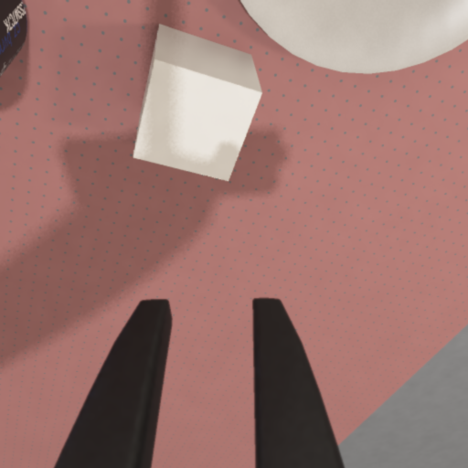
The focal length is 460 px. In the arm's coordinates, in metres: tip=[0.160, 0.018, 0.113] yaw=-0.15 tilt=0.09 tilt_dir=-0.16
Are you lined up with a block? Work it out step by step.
Block: at (196, 104)
Going straight down, the gripper lands at: (201, 100)
Offset right in the image ≈ -0.002 m
Offset up in the image ≈ -0.002 m
Image right, in the arm's axes = (cos(yaw), sin(yaw)) = (cos(-0.15), sin(-0.15)) = (0.989, -0.149)
Image up, in the arm's axes = (-sin(yaw), cos(yaw)) = (0.149, 0.989)
Move = offset right × image right + offset up × image up = -0.002 × (0.989, -0.149) + (-0.002) × (0.149, 0.989) = (-0.002, -0.002) m
Target = tip + move = (0.160, 0.018) + (-0.002, -0.002) = (0.158, 0.016) m
Distance to move = √((-0.002)² + (-0.002)²) = 0.003 m
Lined up (within 0.02 m)? 0.003 < 0.02, so yes
